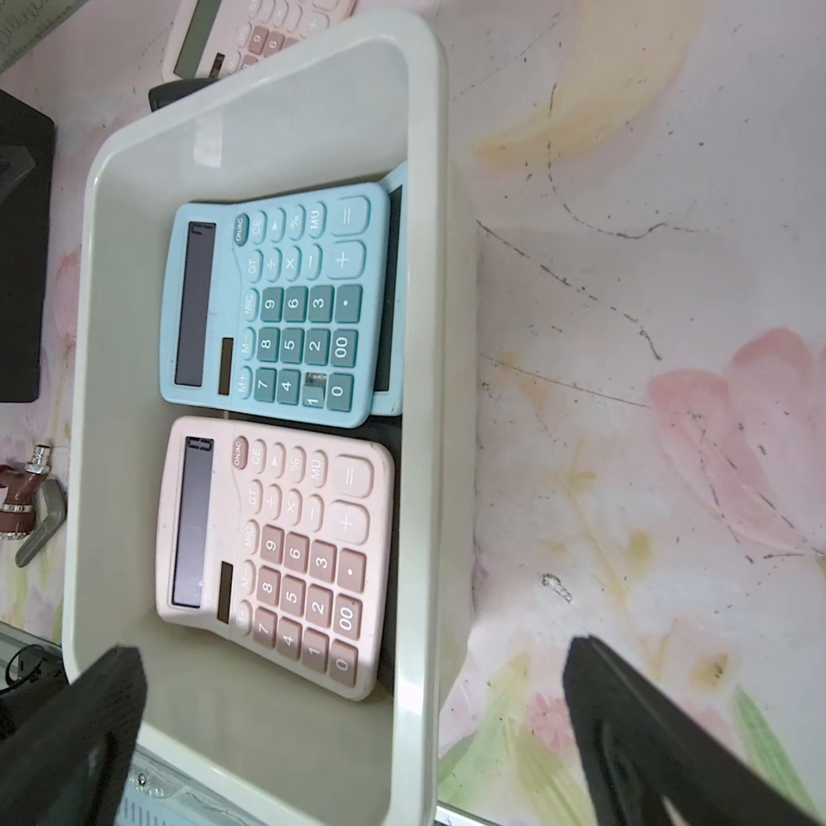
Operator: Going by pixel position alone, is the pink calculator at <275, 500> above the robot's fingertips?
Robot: Yes.
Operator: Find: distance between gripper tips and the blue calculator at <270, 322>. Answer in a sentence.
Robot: Distance is 7.9 inches.
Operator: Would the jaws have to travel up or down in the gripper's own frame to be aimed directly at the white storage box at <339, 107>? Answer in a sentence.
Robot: Shift up.
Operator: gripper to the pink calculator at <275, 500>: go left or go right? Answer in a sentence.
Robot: That's left.
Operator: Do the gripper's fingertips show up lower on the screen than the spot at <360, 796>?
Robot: No.
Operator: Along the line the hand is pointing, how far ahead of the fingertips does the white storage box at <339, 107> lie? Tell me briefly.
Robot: 7.1 inches.
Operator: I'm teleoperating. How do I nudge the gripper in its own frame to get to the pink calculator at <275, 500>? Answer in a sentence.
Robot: Move the gripper 1.7 inches left, 2.8 inches down and 5.7 inches forward.
